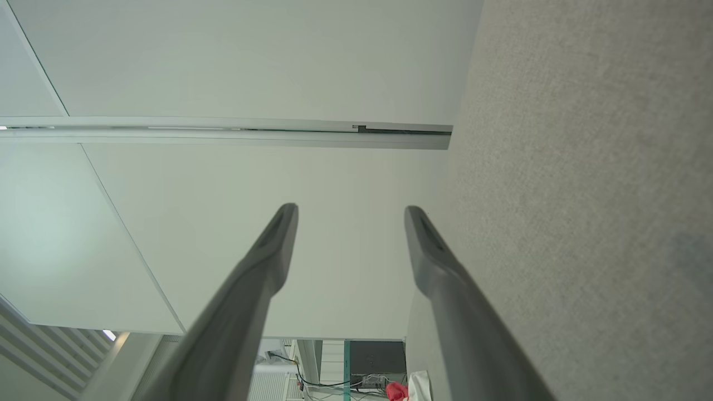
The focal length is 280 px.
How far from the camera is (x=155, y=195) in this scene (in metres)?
0.796

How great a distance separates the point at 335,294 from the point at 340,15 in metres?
0.921

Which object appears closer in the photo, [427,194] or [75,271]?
[427,194]

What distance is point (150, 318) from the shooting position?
1.139 metres

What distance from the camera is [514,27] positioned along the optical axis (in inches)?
8.97

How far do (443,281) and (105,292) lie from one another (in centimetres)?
143.9

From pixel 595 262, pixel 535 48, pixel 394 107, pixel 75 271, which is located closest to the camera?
pixel 595 262

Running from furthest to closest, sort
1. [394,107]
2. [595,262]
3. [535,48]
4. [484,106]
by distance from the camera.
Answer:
[394,107] > [484,106] > [535,48] > [595,262]

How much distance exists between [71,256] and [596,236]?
1.399 m

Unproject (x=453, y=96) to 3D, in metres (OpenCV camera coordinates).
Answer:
(0.236, -0.246, 0.653)

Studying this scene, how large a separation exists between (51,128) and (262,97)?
1.949 feet

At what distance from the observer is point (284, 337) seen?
1.274 metres

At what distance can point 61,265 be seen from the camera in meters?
0.954

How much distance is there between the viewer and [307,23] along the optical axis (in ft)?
1.846

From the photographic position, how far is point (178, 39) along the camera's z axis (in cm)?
57.6

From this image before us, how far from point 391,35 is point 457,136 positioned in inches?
13.62

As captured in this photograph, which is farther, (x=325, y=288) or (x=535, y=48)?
(x=325, y=288)

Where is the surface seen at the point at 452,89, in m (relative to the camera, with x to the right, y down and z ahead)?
(0.232, -0.258, 0.644)

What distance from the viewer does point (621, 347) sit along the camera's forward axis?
12.8 cm

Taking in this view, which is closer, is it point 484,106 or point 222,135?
point 484,106

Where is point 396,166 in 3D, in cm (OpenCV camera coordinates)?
(11.6, -8.8, 75.1)

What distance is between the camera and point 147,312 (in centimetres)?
111.6

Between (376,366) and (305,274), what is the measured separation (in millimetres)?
1690
